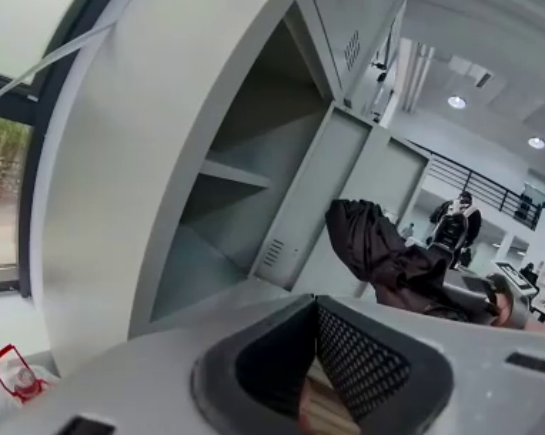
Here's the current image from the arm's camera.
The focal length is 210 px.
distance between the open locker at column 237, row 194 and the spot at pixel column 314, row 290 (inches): 11
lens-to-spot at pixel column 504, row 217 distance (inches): 173
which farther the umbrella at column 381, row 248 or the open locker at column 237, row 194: open locker
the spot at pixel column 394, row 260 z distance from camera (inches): 8
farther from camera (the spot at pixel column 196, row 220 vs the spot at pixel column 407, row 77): spot at pixel column 407, row 77
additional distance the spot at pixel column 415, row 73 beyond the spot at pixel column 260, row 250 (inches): 145
